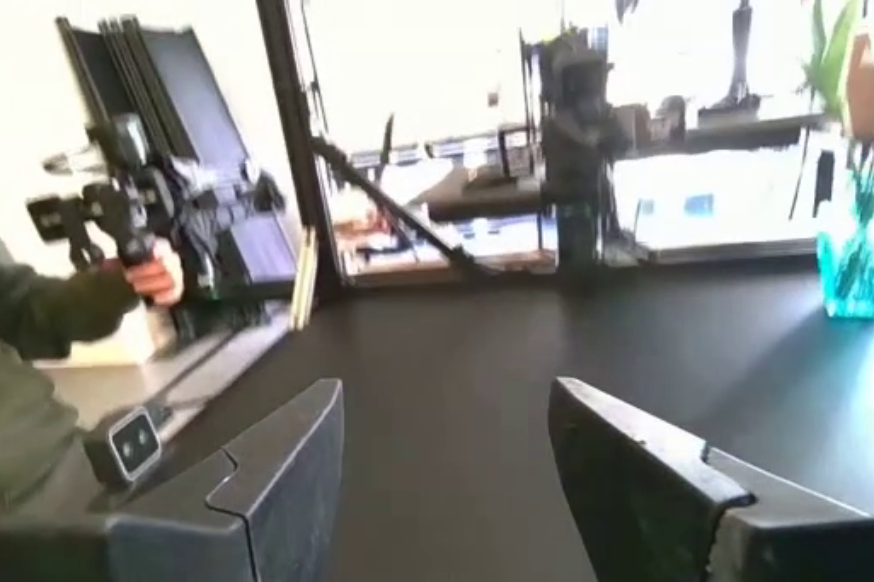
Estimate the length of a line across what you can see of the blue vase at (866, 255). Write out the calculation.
True size ≈ 12.6 cm
Edges: (861, 318), (873, 182)
Size in the image = √((873 - 861)² + (318 - 182)²) = 137 px
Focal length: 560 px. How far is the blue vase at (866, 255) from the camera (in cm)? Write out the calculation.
Depth = focal length · true size / size in the image = 560 · 12.6 / 137 = 51.5 cm
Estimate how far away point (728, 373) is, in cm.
46.1
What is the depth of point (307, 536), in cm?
8.0
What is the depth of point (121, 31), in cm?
273.7
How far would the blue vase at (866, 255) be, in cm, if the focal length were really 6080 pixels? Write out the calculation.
Depth = focal length · true size / size in the image = 6080 · 12.6 / 137 = 559.2 cm
